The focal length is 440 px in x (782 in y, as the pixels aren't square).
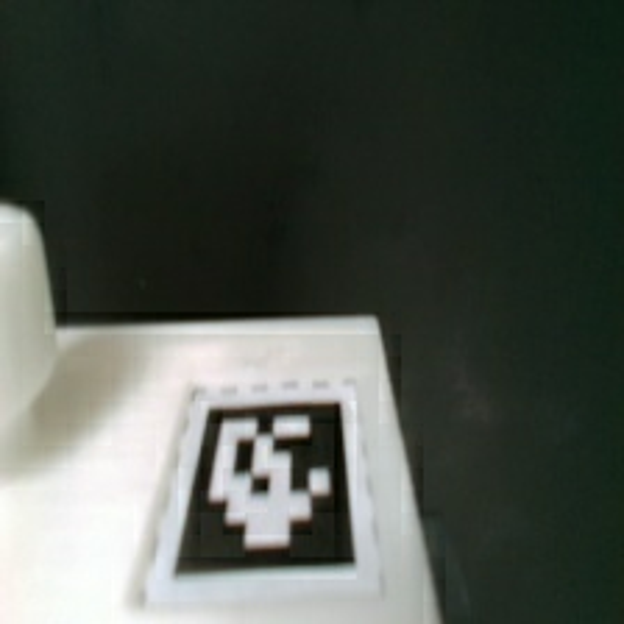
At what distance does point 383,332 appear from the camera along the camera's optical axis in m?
0.137

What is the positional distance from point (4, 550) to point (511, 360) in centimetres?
13.3

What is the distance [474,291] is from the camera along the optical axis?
0.445 ft

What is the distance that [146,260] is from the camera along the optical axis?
12.9 centimetres

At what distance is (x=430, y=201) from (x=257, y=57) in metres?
0.054

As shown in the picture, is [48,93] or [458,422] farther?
[458,422]

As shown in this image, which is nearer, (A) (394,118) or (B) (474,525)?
(A) (394,118)

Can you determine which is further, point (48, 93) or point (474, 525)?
point (474, 525)

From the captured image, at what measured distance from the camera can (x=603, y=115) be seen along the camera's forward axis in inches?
4.95

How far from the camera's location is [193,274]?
13.0cm

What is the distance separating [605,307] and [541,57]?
0.052m

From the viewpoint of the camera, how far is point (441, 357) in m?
0.140

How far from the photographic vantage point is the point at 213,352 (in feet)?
0.296

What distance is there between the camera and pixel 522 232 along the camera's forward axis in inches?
5.20

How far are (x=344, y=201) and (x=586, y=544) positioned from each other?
4.54 inches

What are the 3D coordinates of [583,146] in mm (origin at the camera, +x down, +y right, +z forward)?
(-26, 77, 127)

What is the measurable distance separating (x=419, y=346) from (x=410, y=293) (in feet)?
0.035

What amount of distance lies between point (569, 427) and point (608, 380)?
1.5 centimetres

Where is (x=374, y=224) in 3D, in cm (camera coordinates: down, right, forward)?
(-1.4, 1.7, 13.0)

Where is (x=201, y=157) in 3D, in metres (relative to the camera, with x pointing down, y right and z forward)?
(-0.024, -0.032, 0.123)

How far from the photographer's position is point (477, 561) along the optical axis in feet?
0.519
